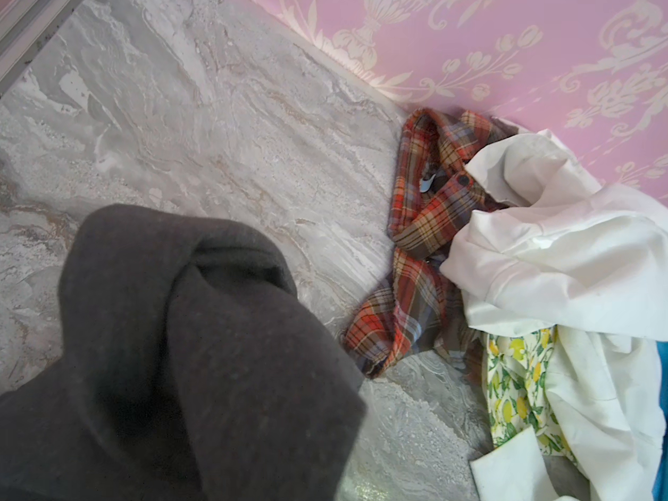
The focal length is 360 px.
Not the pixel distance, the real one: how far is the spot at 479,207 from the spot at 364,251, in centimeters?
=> 14.6 cm
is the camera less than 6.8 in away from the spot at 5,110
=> No
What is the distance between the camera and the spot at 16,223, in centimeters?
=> 23.7 cm
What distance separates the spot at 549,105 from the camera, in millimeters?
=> 506 mm
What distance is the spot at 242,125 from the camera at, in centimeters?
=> 37.2 cm
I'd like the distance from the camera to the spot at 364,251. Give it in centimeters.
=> 40.4 cm
